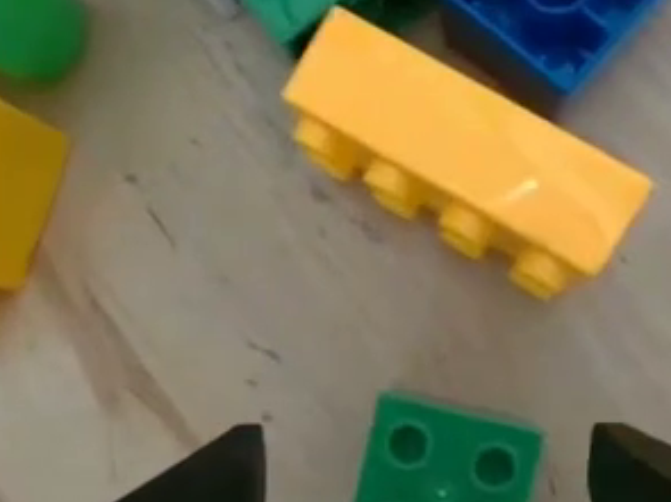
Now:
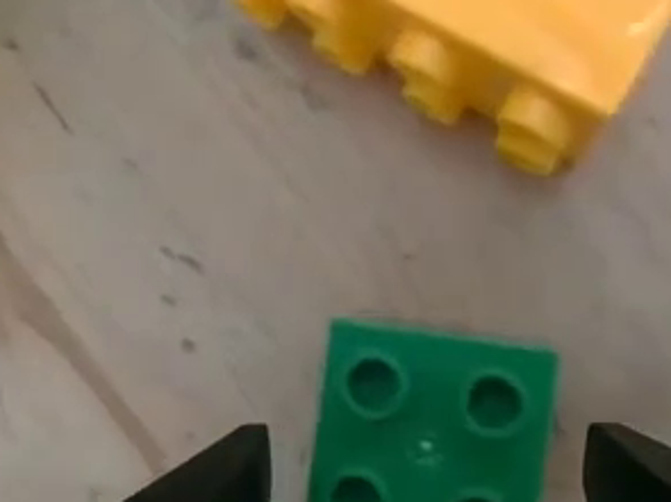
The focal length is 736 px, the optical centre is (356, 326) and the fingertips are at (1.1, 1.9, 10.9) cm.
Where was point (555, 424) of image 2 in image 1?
[539, 483]
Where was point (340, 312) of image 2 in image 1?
[386, 390]
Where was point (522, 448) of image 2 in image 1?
[510, 501]
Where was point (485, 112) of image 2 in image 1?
[502, 251]
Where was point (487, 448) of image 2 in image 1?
[486, 499]
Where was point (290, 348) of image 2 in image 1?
[344, 422]
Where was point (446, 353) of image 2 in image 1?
[463, 427]
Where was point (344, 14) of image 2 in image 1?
[407, 191]
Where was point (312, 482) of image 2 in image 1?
out of view
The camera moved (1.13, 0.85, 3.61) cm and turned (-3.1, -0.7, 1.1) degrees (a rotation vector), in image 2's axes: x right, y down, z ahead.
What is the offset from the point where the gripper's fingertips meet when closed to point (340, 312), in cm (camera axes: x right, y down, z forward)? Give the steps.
Same point in image 1: (386, 390)
Lens distortion: small
Without the rotation = (386, 390) rotated by (3.1, 0.7, -1.1) degrees = (396, 349)
Disparity in x = 396 - 340 = 56 px
Pixels from centre = 396 - 356 = 40 px
Depth = (focal length * move right - pixels from centre * move ahead) / disparity = (736 * 1.13 - 40 * 3.61) / 56 = (831.68 - 144.4) / 56 = 687.28 / 56 = 12.3 cm
Right of the camera = (x - centre x) * depth / focal length = (340 - 356) * 12.3 / 736 = -0.3 cm
Down from the camera = (y - centre y) * depth / focal length = (312 - 326) * 12.3 / 736 = -0.2 cm
Offset = (right, down, depth) - fingertips = (-0.3, -0.2, 12.3) - (1.1, 1.9, 10.9) = (-1.4, -2.1, 1.4) cm
Between the fingers? no
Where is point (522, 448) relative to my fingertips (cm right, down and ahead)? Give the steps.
Same point in image 1: (510, 501)
Lens distortion: too large to triangulate
Depth by eye ~ 10.0 cm
Right of the camera = (x - centre x) * depth / focal length = (522 - 356) * 10.0 / 736 = 2.3 cm
Down from the camera = (y - centre y) * depth / focal length = (448 - 326) * 10.0 / 736 = 1.7 cm
Offset = (right, down, depth) - fingertips = (2.3, 1.7, 10.0) - (1.1, 1.9, 10.9) = (1.2, -0.2, -0.9) cm
Between the fingers? yes
